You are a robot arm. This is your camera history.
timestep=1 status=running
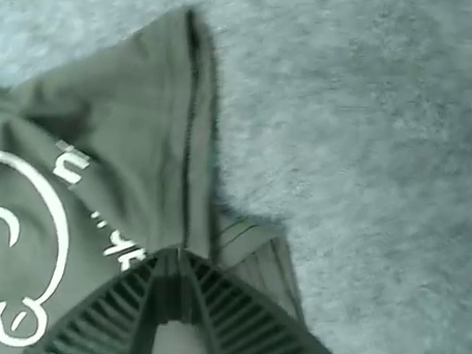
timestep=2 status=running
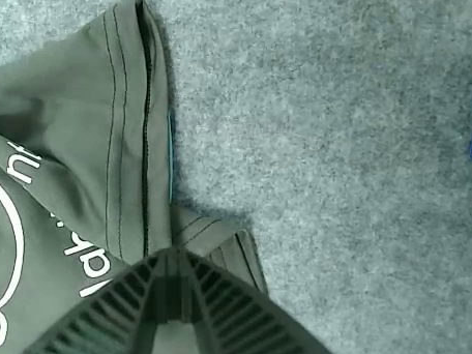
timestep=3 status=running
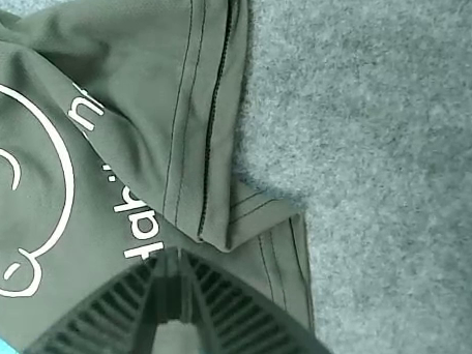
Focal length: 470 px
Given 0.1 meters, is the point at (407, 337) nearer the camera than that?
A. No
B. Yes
A. No
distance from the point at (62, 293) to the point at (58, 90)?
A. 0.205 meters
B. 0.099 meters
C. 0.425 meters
B. 0.099 meters
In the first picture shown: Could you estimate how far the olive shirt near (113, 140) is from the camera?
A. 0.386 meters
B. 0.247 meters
B. 0.247 meters
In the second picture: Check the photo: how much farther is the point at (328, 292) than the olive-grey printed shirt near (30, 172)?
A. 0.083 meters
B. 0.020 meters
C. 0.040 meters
C. 0.040 meters
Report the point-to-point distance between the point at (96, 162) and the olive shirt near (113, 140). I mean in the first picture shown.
0.016 meters
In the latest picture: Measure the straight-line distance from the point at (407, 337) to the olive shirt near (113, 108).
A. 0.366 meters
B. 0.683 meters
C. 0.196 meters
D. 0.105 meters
C. 0.196 meters
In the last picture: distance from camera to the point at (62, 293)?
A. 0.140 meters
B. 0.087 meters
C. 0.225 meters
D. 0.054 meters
C. 0.225 meters
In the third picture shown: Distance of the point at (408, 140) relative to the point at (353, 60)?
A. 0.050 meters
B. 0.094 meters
A. 0.050 meters
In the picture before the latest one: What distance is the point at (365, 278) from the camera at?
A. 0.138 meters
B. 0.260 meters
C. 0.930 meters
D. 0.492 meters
B. 0.260 meters
